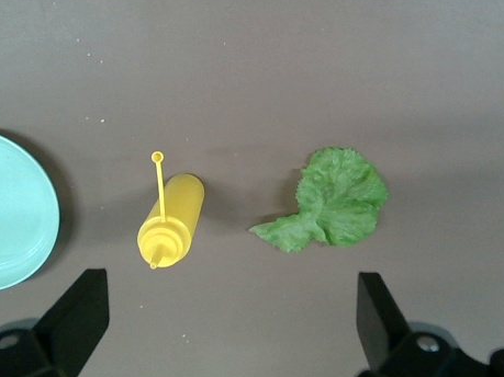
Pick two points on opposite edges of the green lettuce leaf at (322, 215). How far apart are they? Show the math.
True span: about 14.6 cm
Edge pixels: (293, 251), (369, 161)
Span in the image = sqrt((369 - 293)^2 + (251 - 161)^2) = 118 px
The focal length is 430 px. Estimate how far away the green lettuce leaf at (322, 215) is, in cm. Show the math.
Distance from the camera = focal length * true span / span in the image = 430 * 14.6 / 118 = 53.2 cm
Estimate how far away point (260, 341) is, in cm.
55.5
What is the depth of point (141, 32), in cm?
48.2
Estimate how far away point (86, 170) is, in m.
0.507
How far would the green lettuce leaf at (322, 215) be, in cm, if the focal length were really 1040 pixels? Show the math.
Distance from the camera = focal length * true span / span in the image = 1040 * 14.6 / 118 = 128.7 cm
